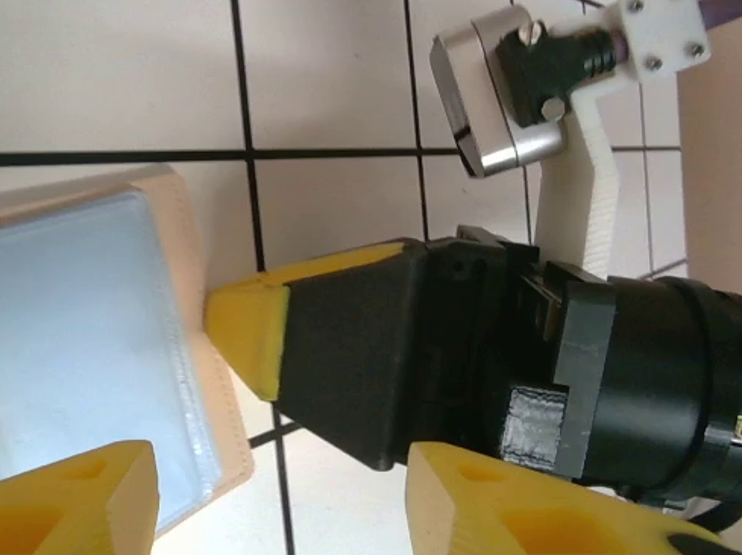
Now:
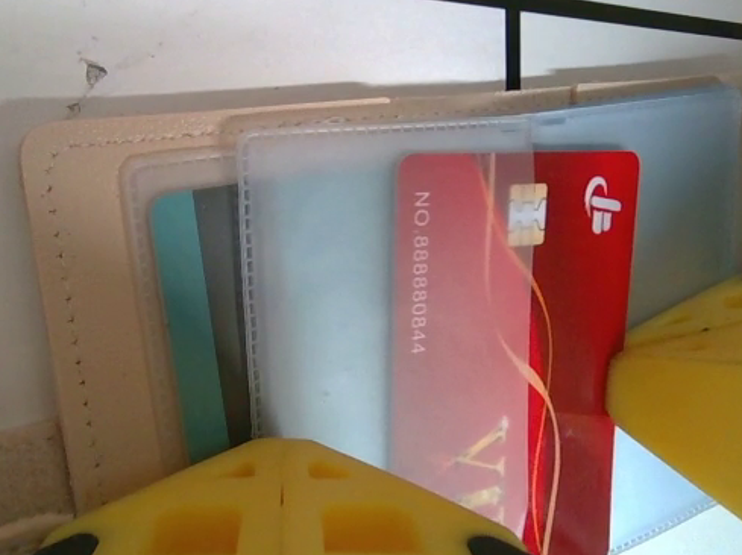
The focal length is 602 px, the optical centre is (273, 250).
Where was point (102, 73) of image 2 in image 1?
out of view
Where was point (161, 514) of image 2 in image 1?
on the gripper
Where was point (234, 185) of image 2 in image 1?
out of view
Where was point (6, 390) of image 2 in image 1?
out of view
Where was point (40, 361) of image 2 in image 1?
out of view
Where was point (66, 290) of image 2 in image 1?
out of view
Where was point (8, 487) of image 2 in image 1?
out of view
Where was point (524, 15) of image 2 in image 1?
out of view
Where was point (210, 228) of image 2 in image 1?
out of view
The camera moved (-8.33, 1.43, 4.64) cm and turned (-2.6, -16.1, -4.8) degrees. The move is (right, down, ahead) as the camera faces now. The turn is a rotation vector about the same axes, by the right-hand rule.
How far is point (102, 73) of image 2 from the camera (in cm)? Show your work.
Match in image 1: out of view, so can't triangulate
Depth by eye ≈ 8.5 cm
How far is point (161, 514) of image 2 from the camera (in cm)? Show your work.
Match in image 1: it moves with the camera, so can't triangulate
Depth by eye ≈ 7.0 cm
